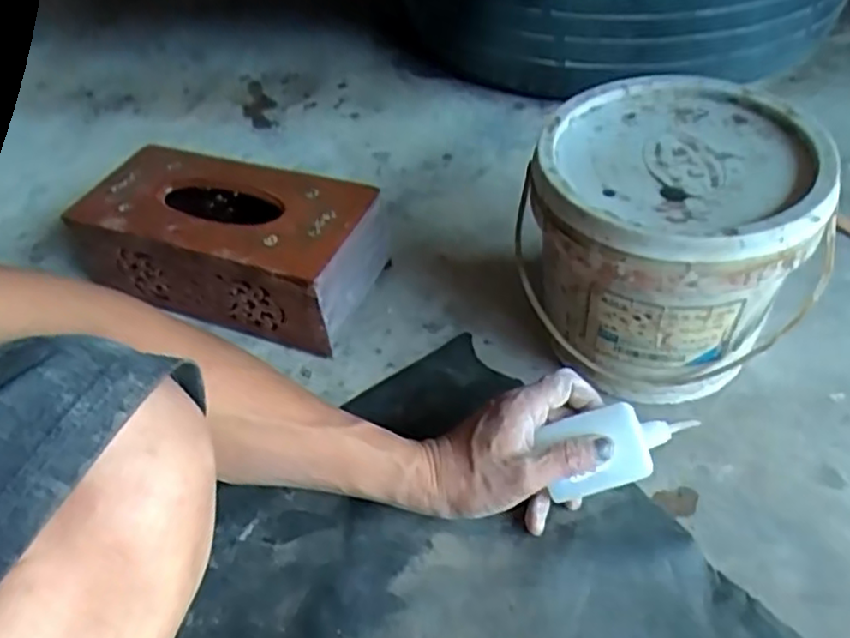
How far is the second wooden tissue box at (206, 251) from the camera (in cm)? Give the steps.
Opposite edges: (79, 200), (371, 287)
Physical size ≈ 28.0 cm
Apparent size = sqrt((371 - 79)^2 + (287 - 200)^2) = 305 px
Focal length ≈ 680 px
Distance = focal length * physical size / apparent size = 680 * 28.0 / 305 = 62.4 cm
